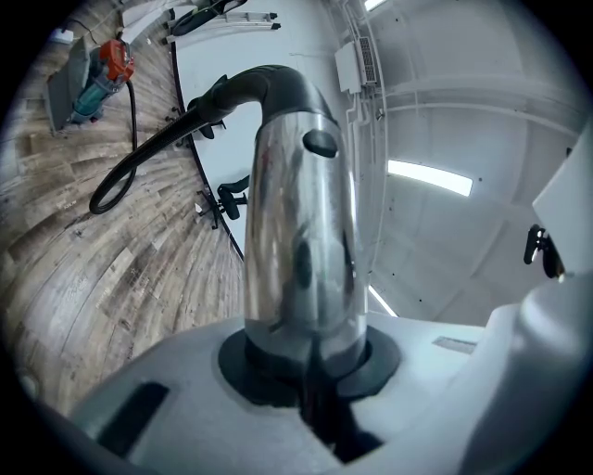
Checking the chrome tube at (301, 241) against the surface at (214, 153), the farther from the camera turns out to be the surface at (214, 153).
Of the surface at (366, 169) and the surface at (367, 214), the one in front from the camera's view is the surface at (366, 169).
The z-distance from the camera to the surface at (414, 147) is 172 centimeters.
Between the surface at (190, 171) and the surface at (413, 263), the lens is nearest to the surface at (190, 171).
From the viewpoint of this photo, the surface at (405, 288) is 314 centimeters away.
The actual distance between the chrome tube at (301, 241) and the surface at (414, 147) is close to 293 centimeters.
